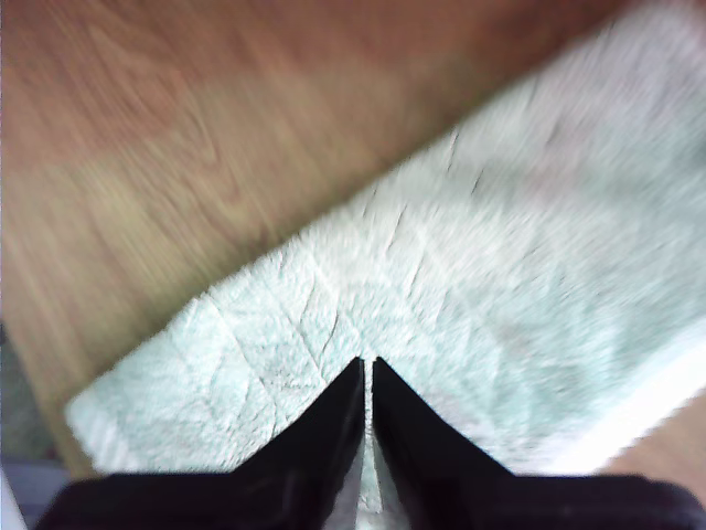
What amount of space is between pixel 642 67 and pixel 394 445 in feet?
0.675

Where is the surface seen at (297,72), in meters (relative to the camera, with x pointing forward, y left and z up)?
(0.242, 0.030, 0.094)

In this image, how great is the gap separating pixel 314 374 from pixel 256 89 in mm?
141

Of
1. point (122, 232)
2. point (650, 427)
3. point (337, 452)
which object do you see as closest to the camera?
point (337, 452)

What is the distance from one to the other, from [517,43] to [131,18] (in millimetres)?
197

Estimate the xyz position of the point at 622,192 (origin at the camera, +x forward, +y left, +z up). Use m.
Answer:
(0.206, -0.107, 0.031)

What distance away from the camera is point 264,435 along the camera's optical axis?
18.2 cm

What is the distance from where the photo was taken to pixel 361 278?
197 millimetres

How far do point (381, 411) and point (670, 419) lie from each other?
13.2 cm

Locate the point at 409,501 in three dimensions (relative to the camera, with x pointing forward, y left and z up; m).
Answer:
(0.081, -0.008, -0.038)

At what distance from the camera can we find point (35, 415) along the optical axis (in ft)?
0.654

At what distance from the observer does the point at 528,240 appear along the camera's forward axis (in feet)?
0.652

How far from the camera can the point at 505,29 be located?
9.39 inches

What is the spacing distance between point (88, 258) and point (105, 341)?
39 millimetres

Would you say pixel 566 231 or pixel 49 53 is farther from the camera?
pixel 49 53

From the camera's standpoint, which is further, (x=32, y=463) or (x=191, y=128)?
(x=191, y=128)

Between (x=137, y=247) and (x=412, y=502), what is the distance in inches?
7.17

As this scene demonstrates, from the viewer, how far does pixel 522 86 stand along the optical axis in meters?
0.217

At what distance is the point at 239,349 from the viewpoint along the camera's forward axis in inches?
7.58

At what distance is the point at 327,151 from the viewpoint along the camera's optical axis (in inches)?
8.92

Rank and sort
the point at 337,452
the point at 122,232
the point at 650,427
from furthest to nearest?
1. the point at 122,232
2. the point at 650,427
3. the point at 337,452

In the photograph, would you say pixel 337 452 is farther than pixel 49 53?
No

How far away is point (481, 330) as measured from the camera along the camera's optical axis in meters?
0.187
